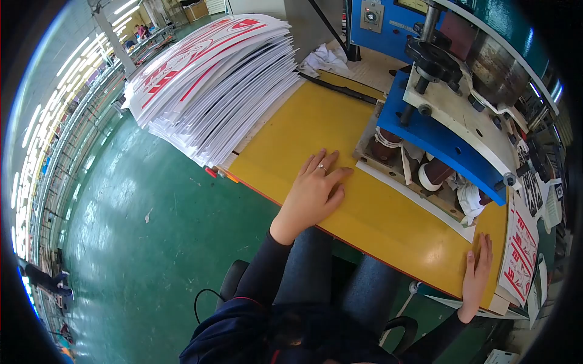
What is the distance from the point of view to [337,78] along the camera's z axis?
44.2 centimetres

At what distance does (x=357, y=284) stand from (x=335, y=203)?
0.317 m

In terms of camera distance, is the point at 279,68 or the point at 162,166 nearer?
the point at 279,68

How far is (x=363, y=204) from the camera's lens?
315 mm

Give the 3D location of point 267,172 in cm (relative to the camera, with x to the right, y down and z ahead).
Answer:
(-5.1, -2.9, 35.6)

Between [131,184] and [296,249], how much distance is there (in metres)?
1.917

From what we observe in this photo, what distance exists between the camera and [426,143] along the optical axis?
19.8 centimetres

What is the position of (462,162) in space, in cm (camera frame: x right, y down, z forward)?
(23.9, -3.6, 18.2)

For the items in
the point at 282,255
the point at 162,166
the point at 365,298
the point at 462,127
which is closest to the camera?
the point at 462,127

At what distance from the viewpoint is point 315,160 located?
33.7cm

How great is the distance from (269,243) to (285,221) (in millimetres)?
65

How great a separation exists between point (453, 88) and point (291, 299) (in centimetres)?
57.4

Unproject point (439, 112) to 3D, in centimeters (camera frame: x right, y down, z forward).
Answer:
(16.1, -8.3, 14.7)

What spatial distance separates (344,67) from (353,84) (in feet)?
0.335

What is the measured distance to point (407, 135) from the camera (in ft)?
0.676

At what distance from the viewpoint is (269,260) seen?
1.083 ft

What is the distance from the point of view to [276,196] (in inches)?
13.54

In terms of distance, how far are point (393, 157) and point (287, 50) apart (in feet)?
1.068

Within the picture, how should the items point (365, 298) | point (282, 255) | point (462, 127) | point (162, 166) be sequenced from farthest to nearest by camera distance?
point (162, 166) > point (365, 298) > point (282, 255) > point (462, 127)

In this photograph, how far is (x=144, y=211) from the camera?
1.246 m

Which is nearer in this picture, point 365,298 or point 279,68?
point 279,68

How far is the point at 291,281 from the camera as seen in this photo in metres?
0.470

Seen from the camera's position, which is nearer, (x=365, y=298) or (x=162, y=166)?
(x=365, y=298)
